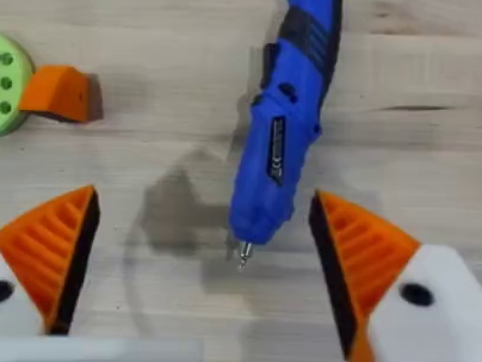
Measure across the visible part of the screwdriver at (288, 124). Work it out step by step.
True size ≈ 5.3 cm
Edges: (252, 116), (319, 131)
Apparent size = √((319 − 252)² + (131 − 116)²) = 69 px
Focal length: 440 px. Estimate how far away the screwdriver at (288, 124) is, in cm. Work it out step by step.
Depth = focal length × true size ÷ apparent size = 440 × 5.3 ÷ 69 = 33.8 cm
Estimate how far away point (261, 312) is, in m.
0.36
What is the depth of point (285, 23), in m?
0.33
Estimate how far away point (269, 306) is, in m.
0.36
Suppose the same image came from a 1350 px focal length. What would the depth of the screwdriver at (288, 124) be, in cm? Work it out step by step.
Depth = focal length × true size ÷ apparent size = 1350 × 5.3 ÷ 69 = 103.7 cm
